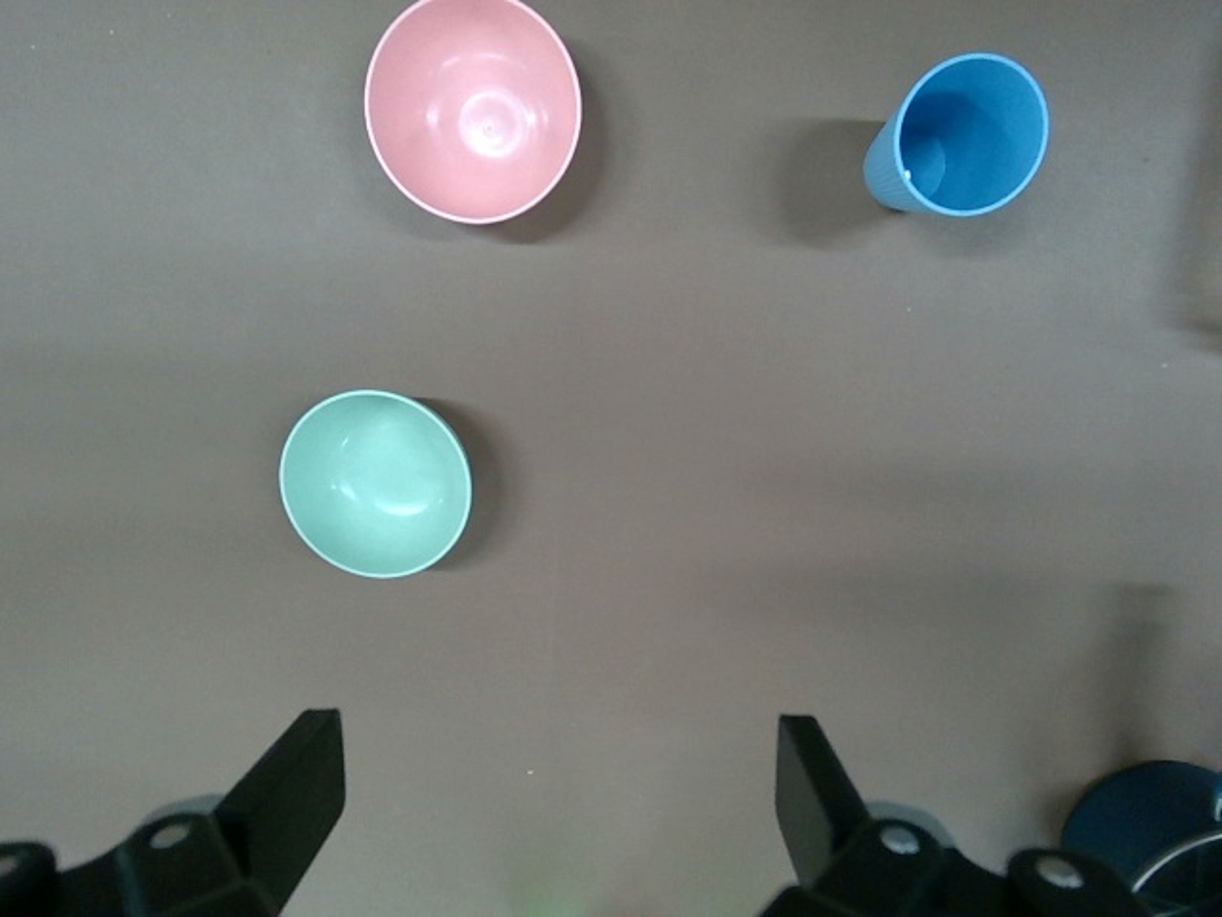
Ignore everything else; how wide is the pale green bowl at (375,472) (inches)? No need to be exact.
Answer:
Around 5 inches.
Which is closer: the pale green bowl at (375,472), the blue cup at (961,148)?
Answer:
The blue cup.
